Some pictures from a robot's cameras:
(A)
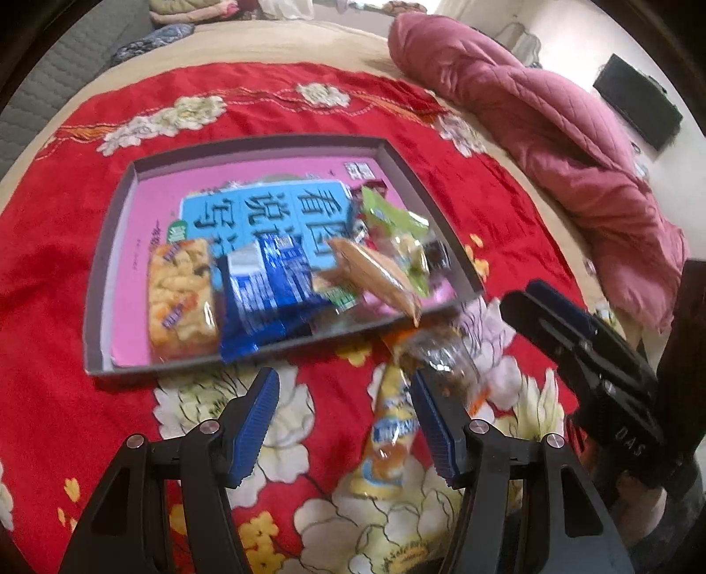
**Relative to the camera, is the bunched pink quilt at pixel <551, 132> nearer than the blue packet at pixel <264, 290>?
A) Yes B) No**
B) No

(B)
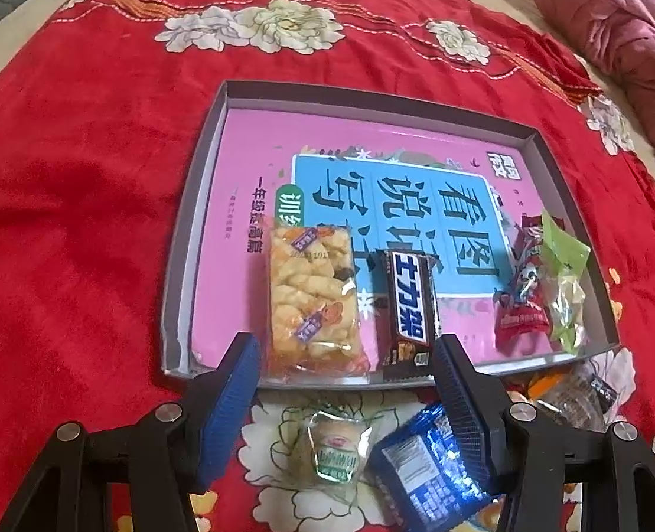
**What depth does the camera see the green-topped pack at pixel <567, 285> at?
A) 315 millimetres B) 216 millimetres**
B) 216 millimetres

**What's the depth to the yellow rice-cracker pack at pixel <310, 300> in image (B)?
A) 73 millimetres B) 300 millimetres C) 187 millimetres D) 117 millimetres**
C) 187 millimetres

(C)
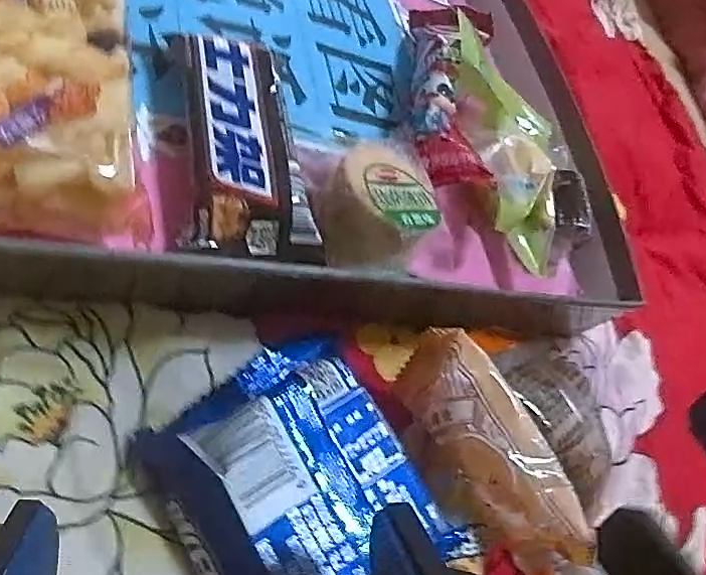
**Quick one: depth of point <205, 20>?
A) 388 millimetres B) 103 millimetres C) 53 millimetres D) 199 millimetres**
D) 199 millimetres

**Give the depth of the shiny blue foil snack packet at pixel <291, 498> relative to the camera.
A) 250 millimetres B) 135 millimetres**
B) 135 millimetres

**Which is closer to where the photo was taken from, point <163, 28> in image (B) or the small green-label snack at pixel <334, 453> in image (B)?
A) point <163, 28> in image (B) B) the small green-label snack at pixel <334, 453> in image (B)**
B) the small green-label snack at pixel <334, 453> in image (B)

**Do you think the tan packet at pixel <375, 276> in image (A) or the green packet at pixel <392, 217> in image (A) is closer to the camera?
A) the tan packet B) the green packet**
A) the tan packet

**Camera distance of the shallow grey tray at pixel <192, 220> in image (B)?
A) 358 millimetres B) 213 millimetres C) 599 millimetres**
B) 213 millimetres

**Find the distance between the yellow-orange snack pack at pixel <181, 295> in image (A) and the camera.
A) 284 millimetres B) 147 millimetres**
B) 147 millimetres

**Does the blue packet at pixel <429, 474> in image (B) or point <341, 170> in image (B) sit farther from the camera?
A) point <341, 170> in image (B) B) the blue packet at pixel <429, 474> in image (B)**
A) point <341, 170> in image (B)

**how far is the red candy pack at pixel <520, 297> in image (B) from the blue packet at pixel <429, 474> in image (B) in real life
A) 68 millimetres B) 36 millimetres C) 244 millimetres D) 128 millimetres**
D) 128 millimetres

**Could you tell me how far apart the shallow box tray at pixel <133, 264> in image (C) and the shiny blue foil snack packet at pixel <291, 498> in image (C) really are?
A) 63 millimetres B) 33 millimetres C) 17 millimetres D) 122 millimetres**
A) 63 millimetres

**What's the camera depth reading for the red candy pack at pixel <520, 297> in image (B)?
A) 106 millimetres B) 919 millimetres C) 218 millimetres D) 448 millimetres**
C) 218 millimetres

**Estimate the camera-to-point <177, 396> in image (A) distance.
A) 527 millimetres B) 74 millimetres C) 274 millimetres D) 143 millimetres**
D) 143 millimetres

